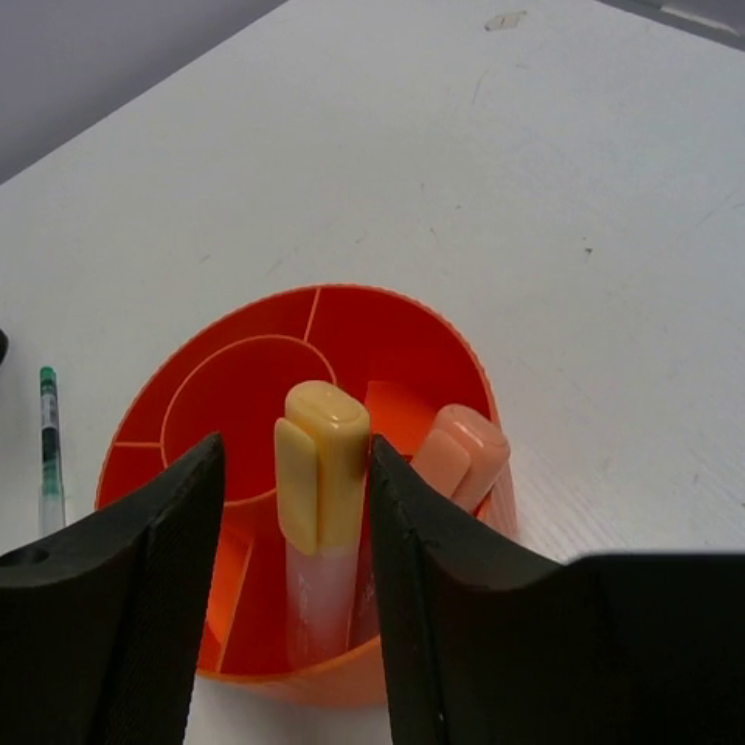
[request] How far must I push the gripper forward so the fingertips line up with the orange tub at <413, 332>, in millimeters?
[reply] About 81 millimeters along the axis.
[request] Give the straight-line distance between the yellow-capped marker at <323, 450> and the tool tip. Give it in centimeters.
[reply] About 1.1 centimeters.
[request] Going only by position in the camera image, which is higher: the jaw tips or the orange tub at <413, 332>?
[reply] The orange tub at <413, 332> is higher in the camera image.
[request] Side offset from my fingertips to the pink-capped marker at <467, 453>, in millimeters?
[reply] I'd say 47 millimeters to the right.
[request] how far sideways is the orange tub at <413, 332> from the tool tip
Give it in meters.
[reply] 0.042 meters to the right, approximately.
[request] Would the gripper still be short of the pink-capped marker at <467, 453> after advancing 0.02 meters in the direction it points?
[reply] no
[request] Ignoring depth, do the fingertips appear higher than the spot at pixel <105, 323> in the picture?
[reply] No.
